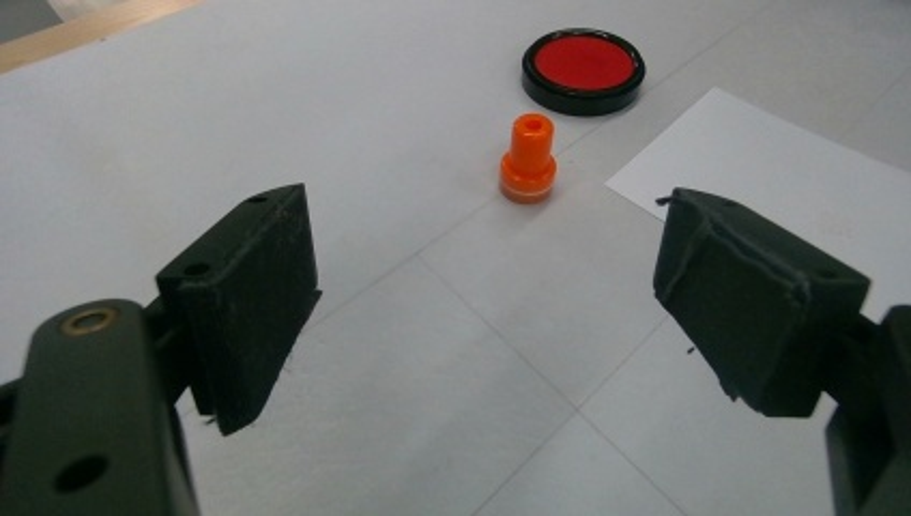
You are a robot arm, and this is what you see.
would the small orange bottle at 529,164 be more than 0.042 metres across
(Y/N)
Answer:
N
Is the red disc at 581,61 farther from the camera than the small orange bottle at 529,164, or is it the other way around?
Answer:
red disc
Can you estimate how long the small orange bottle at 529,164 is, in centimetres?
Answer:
3.9
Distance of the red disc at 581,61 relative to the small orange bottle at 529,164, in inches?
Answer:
3.9
